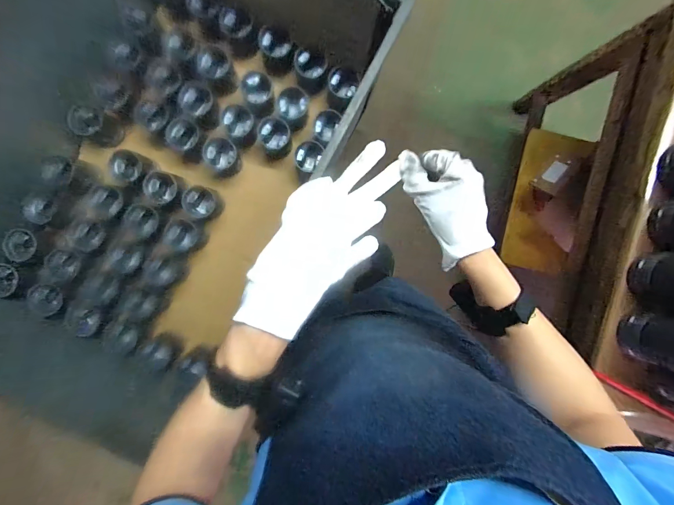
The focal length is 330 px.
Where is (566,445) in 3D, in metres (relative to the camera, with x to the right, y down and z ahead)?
(0.154, 0.129, 0.220)

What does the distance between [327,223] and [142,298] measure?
2.814 feet

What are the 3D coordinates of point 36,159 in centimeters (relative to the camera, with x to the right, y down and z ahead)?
(-83.1, -25.7, 90.9)

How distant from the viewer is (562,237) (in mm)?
1051

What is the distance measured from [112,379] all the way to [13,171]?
630 mm

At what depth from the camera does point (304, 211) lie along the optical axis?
1.142 feet

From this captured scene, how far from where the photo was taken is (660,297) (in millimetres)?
549

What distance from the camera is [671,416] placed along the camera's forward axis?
0.568 meters

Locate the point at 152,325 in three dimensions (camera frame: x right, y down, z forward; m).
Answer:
(-0.561, 0.223, 0.999)

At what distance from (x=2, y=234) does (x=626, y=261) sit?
1.489 m

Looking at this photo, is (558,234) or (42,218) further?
(558,234)

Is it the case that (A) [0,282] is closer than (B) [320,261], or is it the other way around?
(B) [320,261]

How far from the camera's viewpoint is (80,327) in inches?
36.57

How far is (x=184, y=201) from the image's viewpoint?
3.091ft

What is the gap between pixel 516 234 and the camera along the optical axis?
126.4cm

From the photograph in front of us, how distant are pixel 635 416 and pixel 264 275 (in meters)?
0.863

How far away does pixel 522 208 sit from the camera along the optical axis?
4.075ft

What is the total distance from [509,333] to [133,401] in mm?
1067

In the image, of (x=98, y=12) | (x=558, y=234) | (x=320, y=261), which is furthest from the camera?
(x=558, y=234)

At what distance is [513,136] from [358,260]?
1.520 meters

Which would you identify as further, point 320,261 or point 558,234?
point 558,234

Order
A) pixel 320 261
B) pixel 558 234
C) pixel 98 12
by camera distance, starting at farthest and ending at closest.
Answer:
1. pixel 558 234
2. pixel 98 12
3. pixel 320 261

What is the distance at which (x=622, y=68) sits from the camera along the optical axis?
3.003 ft
